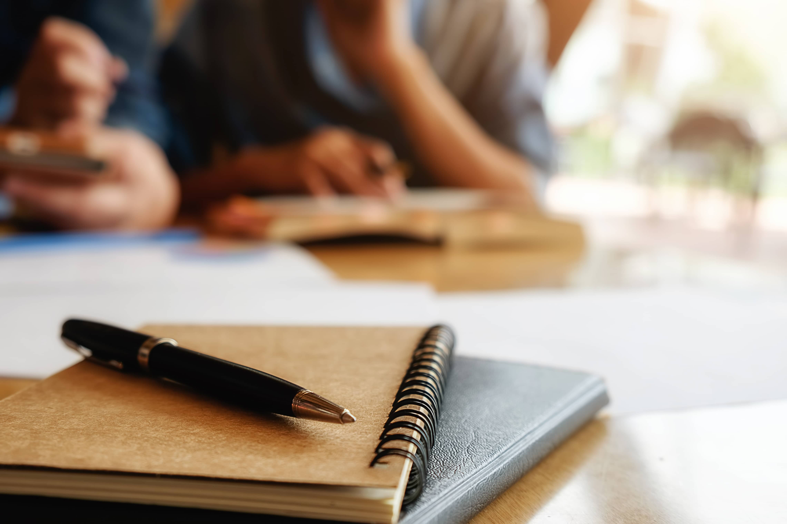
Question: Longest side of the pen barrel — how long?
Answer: Estimated 0.06 meters.

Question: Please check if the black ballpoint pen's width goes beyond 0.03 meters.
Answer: Nope.

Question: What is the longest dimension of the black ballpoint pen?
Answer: 0.12 meters or so.

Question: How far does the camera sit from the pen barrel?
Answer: The depth is 0.29 meters.

